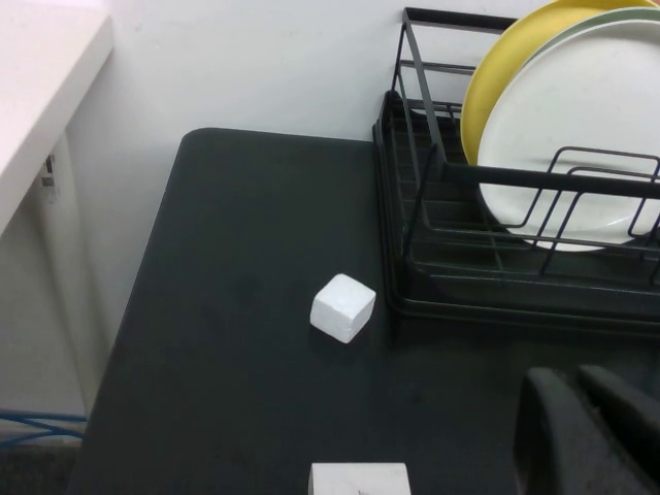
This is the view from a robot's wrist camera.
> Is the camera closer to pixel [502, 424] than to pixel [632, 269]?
yes
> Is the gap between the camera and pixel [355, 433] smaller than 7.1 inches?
no
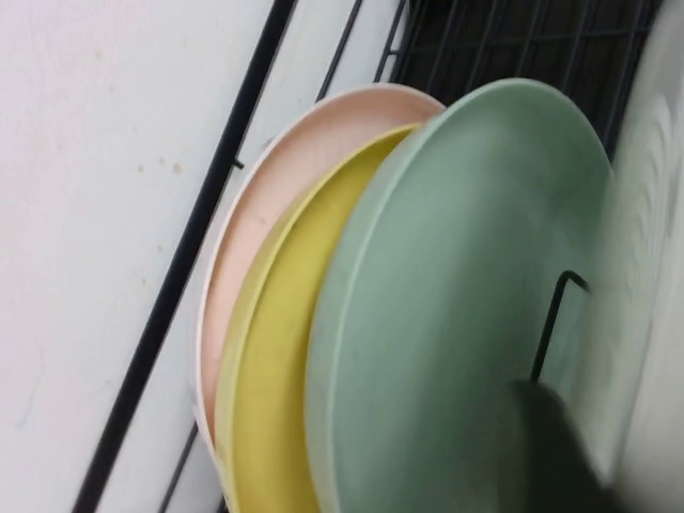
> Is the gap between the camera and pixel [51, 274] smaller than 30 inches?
yes
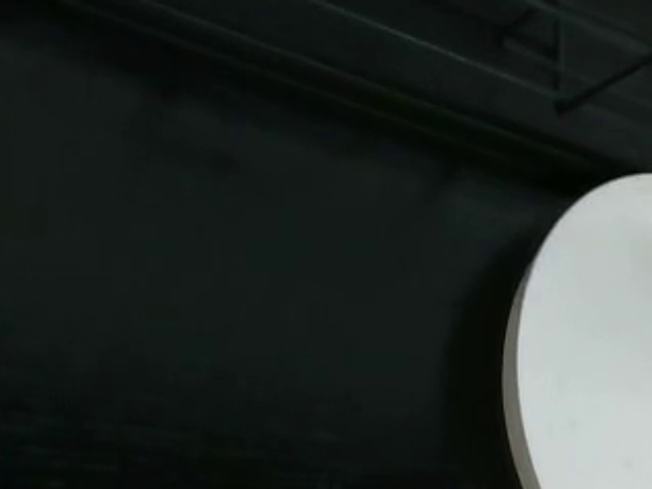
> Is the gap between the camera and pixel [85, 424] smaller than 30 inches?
yes
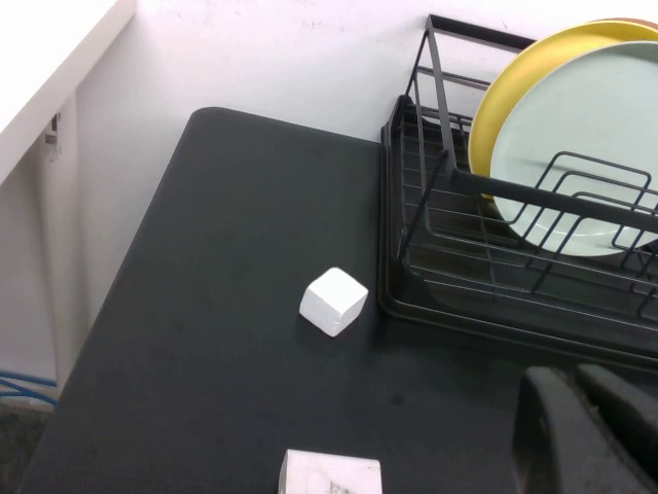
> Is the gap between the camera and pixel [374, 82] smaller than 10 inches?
no
